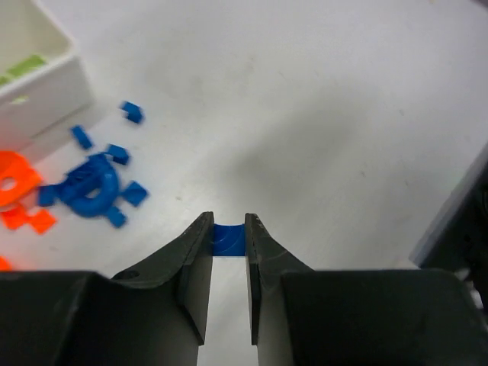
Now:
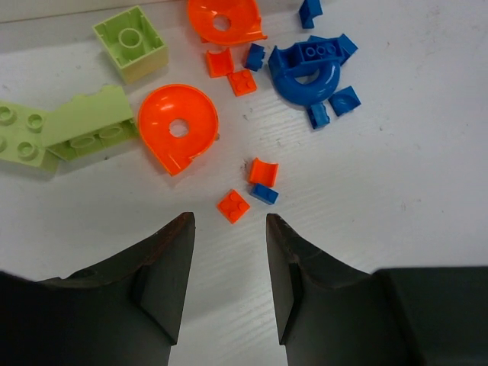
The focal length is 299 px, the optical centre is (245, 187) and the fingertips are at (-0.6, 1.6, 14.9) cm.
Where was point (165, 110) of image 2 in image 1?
out of view
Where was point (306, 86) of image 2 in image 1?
[96, 198]
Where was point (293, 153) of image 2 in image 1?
[106, 258]
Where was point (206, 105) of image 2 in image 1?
out of view
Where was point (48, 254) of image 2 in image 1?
out of view
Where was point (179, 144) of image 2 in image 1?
out of view
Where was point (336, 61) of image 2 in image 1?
[109, 169]
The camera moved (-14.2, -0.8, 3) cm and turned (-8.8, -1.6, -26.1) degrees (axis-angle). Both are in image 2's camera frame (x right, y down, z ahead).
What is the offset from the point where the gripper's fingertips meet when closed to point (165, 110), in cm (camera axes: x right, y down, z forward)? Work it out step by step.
Match in image 1: out of view, so can't triangulate
Depth ≈ 18.2 cm
Right of the camera = (x − centre x) × depth / focal length = (165 − 245) × 18.2 / 299 = -4.9 cm
Down from the camera = (y − centre y) × depth / focal length = (110 − 187) × 18.2 / 299 = -4.7 cm
From the fingertips = (right, down, depth) − fingertips = (-4.9, -4.7, 18.2) − (-0.6, 1.6, 14.9) = (-4.3, -6.3, 3.3) cm
Between the fingers? no
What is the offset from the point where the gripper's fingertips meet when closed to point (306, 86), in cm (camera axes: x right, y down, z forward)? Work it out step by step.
Match in image 1: (96, 198)
Lens distortion: small
Corrected for the turn = (96, 198) rotated by (8.8, 1.6, 26.1) degrees = (123, 88)
Disparity in x = 123 − 306 = -183 px
Pixels from centre = 123 − 245 = -122 px
Depth = (focal length × move right − pixels from centre × move ahead) / disparity = (299 × (-14.2) − (-122) × 3) / (-183) = (-4245.8 − (-366)) / (-183) = -3879.8 / (-183) = 21.2 cm
Right of the camera = (x − centre x) × depth / focal length = (306 − 245) × 21.2 / 299 = 4.3 cm
Down from the camera = (y − centre y) × depth / focal length = (86 − 187) × 21.2 / 299 = -7.2 cm
From the fingertips = (right, down, depth) − fingertips = (4.3, -7.2, 21.2) − (-0.6, 1.6, 14.9) = (4.9, -8.8, 6.3) cm
Between the fingers? no
